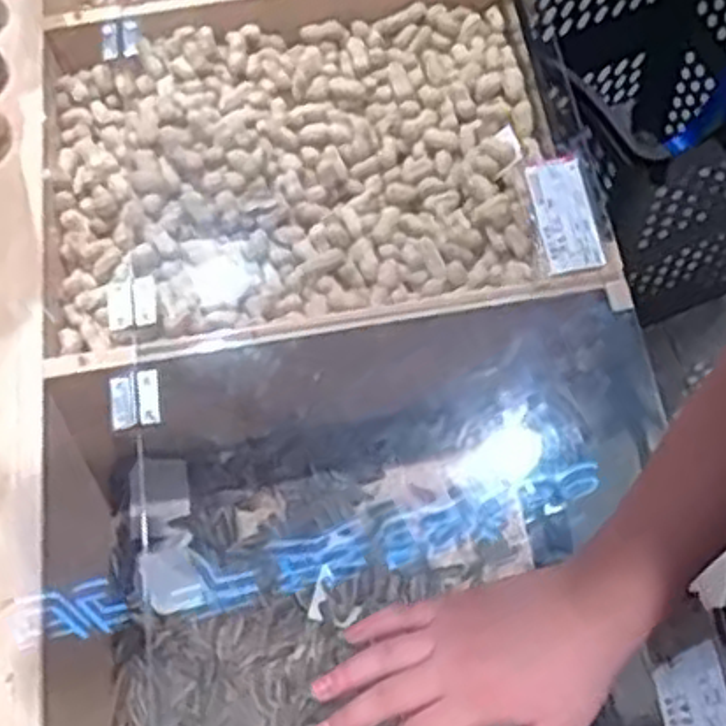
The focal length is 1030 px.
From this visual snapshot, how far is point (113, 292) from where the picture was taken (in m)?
0.75

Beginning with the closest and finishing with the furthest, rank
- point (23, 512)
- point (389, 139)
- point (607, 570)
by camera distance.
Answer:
point (607, 570) → point (23, 512) → point (389, 139)

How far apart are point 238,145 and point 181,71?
3.59 inches

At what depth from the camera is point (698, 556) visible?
53.6 centimetres

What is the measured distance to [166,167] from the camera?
0.82 meters

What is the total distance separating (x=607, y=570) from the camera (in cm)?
54.4

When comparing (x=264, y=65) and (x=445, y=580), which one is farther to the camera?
(x=264, y=65)

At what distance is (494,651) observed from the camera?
548 millimetres

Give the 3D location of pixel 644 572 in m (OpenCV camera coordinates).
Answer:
(0.150, 0.112, 0.538)

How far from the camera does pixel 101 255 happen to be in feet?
2.59

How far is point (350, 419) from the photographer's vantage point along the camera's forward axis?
834mm

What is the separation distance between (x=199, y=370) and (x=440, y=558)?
235 mm

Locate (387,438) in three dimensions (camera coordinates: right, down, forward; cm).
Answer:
(2.0, 6.1, 82.5)

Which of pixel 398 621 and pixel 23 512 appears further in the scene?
pixel 23 512

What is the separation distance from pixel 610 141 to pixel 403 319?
1.987 ft

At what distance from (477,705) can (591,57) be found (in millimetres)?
1374

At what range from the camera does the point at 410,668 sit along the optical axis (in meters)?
0.56

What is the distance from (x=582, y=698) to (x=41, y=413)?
0.40 m

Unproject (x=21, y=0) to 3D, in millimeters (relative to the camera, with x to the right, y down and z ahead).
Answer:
(-286, -304, 890)

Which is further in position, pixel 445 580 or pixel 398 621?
pixel 445 580

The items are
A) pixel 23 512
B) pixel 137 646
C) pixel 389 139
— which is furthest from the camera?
pixel 389 139

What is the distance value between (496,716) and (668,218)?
38.16 inches

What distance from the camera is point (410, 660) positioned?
0.56 meters
